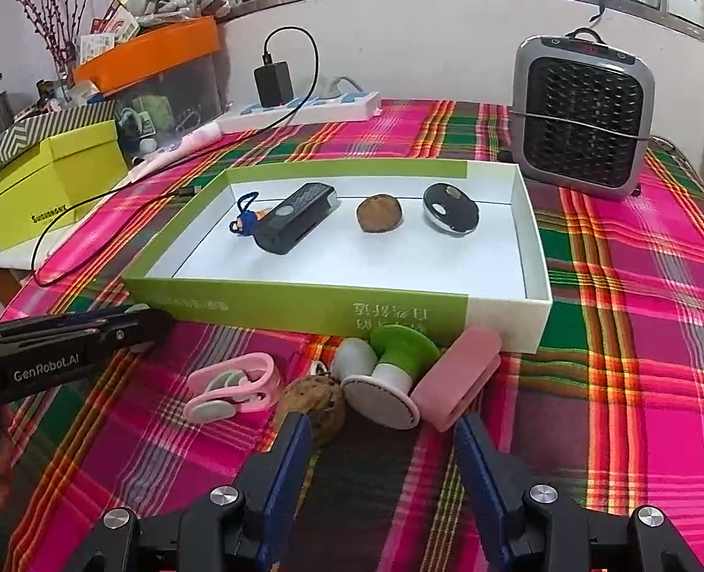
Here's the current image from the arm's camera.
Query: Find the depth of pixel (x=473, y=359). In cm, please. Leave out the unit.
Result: 14.4
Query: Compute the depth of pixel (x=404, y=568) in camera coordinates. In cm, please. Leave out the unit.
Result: 10.6
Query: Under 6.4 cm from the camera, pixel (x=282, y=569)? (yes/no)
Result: no
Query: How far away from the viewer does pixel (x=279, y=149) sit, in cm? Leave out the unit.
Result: 42.2
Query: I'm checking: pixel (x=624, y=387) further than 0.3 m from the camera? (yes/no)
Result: no
